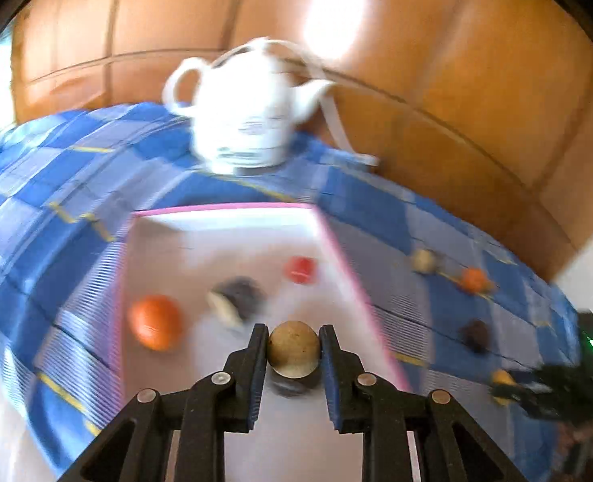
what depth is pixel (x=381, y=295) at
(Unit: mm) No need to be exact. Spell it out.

two hundred forty-seven millimetres

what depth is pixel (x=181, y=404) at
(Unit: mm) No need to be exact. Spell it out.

sixty-three millimetres

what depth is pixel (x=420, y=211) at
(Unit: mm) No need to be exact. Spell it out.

four hundred nineteen millimetres

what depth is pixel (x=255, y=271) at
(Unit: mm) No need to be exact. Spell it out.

two hundred twenty-two millimetres

